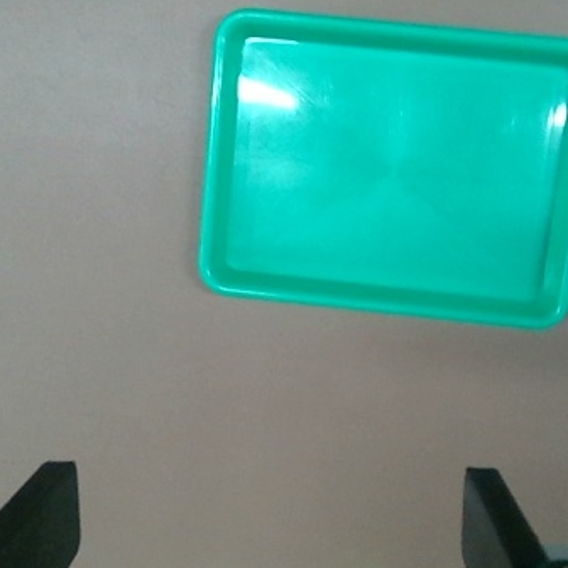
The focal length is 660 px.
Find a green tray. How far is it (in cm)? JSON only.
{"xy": [399, 168], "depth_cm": 59.5}
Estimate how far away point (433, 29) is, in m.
0.551
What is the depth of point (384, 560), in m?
0.664
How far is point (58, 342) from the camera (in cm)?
64.2
